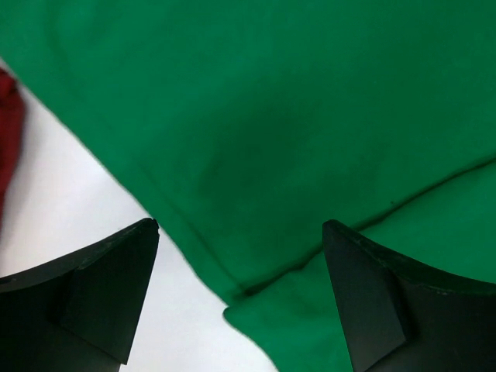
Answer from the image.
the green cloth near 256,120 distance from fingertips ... 0.06 m
